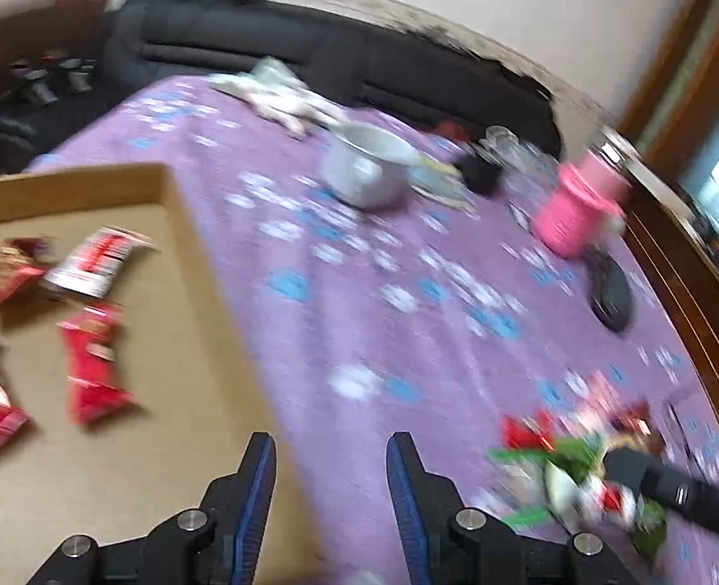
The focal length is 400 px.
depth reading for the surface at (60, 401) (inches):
6
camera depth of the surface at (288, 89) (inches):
21
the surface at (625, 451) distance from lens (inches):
5
